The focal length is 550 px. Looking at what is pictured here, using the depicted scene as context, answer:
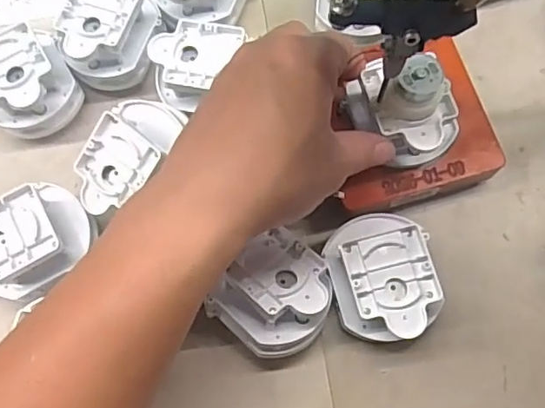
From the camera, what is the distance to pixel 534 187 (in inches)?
13.87

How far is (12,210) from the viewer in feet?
1.012

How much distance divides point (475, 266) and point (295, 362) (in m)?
0.124

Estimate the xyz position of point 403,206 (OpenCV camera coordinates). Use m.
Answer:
(0.080, 0.001, 0.343)

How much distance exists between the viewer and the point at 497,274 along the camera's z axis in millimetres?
339

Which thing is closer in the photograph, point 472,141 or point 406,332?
point 406,332

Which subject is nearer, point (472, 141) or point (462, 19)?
point (462, 19)

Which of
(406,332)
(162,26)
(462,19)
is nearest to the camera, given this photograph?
(462,19)

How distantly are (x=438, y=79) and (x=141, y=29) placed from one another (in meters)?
0.193

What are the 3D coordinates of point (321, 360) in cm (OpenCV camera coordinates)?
(2.8, 9.1, 32.4)

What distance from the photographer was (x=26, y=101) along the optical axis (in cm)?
32.7

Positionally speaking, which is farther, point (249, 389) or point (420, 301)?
point (249, 389)

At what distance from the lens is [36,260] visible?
0.987 ft

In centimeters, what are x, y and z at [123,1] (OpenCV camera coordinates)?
(-9.4, -12.9, 34.6)

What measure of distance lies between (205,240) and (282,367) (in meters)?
0.141

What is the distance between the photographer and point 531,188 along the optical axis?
1.157 feet

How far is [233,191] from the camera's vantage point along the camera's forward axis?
22.0cm

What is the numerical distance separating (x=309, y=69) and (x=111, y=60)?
177mm

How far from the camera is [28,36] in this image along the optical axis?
1.112ft

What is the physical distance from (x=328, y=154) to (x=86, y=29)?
190 millimetres

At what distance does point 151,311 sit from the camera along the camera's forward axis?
204 mm

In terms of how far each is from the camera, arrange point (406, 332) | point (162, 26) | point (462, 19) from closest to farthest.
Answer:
1. point (462, 19)
2. point (406, 332)
3. point (162, 26)

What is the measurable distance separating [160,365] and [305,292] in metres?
0.091
